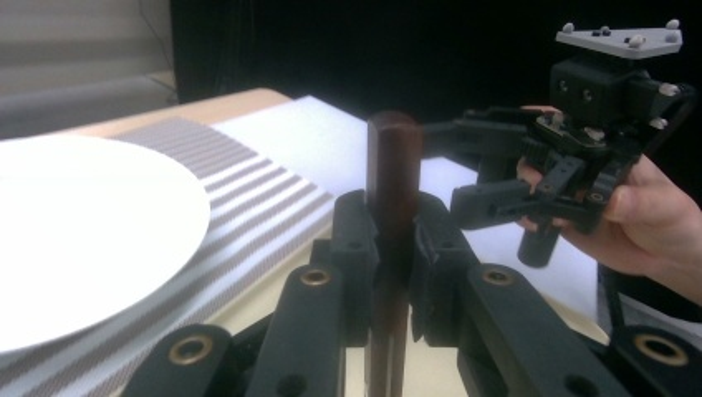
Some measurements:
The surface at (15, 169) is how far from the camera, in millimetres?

288 mm

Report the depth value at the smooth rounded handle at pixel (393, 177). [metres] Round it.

0.08 m

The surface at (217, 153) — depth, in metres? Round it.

0.43 m

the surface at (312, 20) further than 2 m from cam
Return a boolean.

False

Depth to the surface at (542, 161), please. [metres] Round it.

0.23 m

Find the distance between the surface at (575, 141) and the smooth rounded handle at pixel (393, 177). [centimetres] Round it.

19 cm

